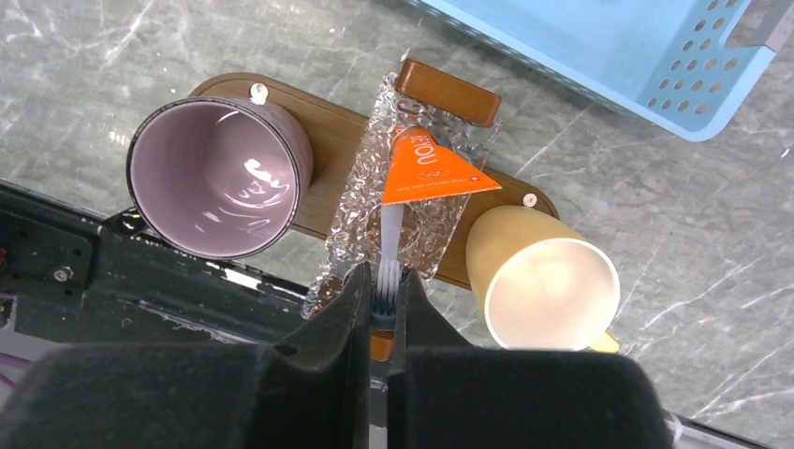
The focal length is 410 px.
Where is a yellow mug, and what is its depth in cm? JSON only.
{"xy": [541, 275], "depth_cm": 28.3}
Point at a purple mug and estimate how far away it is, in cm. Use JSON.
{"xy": [219, 156], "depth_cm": 27.7}
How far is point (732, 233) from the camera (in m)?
0.378
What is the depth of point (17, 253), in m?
0.326
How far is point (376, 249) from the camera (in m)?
0.265
